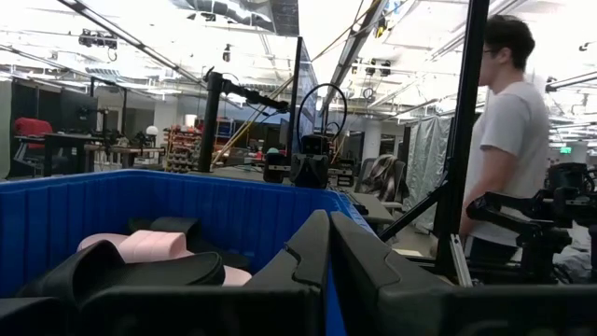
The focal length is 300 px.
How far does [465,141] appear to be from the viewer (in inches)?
27.44

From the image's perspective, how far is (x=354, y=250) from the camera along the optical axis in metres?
0.07

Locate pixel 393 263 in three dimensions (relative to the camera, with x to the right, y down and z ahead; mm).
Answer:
(20, 21, 67)

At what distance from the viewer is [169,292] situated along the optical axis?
1.36 inches

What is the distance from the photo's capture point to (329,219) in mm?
97

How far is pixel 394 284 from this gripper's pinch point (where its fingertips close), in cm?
5.2

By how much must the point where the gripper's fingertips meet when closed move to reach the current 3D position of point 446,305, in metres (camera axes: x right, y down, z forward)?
(0.008, -0.003, -0.073)

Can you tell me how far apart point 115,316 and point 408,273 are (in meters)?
0.05

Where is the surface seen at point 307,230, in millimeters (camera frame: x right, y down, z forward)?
(2, 17, 87)

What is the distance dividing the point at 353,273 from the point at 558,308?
0.04 m

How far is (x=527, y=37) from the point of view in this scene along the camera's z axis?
0.96m

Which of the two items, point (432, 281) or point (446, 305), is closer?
point (446, 305)

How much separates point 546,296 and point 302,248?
49 mm

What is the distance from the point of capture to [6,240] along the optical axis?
0.35 m

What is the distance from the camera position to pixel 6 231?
34.9cm

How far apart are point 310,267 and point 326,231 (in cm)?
2.3

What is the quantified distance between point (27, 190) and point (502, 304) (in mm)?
496

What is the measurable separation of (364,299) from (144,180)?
0.57 meters

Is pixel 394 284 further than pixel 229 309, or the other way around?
pixel 394 284

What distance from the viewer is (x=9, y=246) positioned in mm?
352

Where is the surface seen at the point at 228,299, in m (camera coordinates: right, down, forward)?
(-0.008, 0.015, 0.035)

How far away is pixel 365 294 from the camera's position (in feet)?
0.22

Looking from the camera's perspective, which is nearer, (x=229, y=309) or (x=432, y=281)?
(x=229, y=309)
